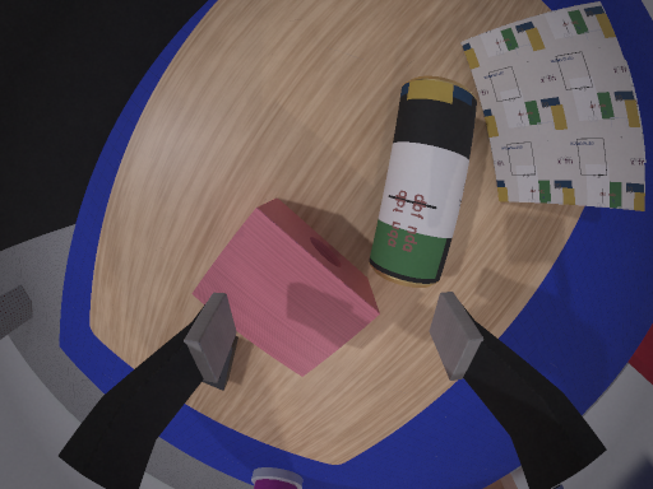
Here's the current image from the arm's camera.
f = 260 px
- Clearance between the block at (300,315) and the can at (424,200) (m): 0.012
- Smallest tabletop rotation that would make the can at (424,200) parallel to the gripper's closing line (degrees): 80
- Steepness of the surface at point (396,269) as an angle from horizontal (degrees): 33
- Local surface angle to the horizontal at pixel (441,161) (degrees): 5
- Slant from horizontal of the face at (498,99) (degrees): 60
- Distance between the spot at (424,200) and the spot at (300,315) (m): 0.101
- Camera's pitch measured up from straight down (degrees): 16
